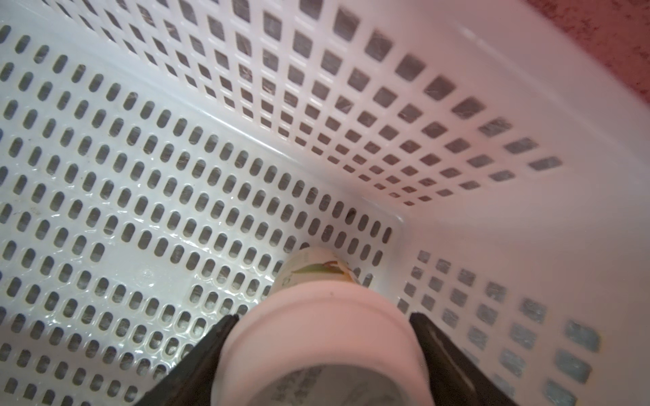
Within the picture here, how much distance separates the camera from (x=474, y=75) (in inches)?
2.21

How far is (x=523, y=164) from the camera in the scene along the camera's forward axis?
0.238ft

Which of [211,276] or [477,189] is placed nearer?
[477,189]

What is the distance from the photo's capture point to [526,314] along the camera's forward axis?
0.275ft

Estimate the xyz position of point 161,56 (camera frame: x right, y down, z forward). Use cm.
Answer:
(-7.6, -6.3, 10.7)

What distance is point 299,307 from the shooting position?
63mm

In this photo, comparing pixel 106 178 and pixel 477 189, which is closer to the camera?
pixel 477 189

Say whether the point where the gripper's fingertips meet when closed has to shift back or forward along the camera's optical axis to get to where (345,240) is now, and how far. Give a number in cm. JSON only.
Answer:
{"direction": "forward", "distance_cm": 5.3}

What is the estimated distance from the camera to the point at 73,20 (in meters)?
0.110

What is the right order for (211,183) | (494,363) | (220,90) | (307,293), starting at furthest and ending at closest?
(211,183), (220,90), (494,363), (307,293)

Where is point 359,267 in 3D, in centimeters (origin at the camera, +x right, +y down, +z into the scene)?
(2.5, 4.2, 15.0)

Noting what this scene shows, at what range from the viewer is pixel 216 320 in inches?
5.36

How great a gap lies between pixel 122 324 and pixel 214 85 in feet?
0.438

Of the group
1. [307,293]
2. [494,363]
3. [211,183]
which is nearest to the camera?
[307,293]

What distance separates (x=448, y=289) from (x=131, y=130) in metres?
0.185

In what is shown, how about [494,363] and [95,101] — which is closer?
[494,363]

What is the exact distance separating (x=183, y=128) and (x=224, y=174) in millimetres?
32

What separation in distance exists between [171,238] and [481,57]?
0.155 metres

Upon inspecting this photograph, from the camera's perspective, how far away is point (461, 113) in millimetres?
67

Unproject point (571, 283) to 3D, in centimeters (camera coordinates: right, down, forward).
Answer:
(8.3, 2.6, 7.5)

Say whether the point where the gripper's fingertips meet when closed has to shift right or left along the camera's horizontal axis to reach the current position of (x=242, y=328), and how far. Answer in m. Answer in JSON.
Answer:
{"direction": "left", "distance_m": 0.024}

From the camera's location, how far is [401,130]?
0.084m

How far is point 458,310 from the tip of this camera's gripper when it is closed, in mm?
63

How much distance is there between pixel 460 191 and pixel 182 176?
14.5cm

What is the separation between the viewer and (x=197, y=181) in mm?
132

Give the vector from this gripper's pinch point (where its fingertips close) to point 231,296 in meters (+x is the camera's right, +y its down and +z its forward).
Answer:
(-0.055, 0.004, 0.042)

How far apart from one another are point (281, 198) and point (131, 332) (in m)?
0.111
